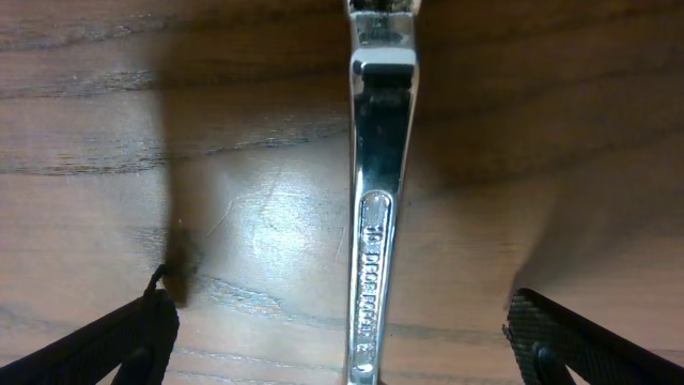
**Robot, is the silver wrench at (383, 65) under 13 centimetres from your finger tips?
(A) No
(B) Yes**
(B)

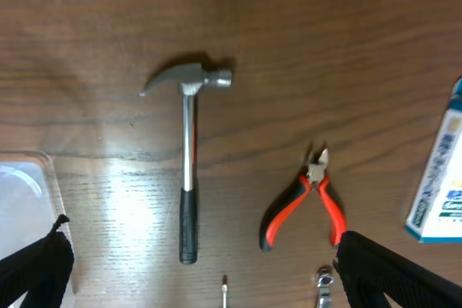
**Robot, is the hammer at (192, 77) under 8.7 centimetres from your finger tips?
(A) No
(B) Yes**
(A)

